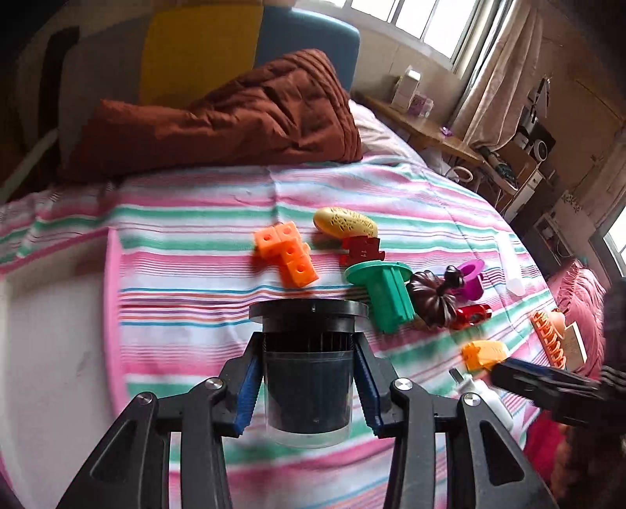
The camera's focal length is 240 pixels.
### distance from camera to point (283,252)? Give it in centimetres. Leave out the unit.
21.5

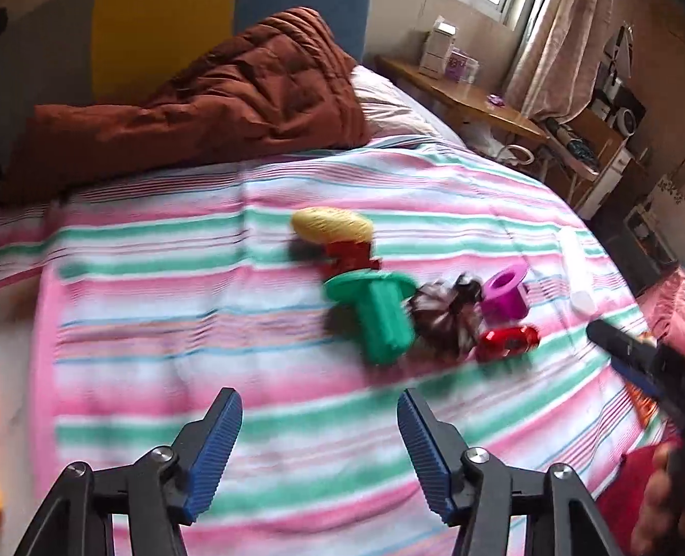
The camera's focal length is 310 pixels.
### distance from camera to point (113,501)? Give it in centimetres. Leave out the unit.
4.7

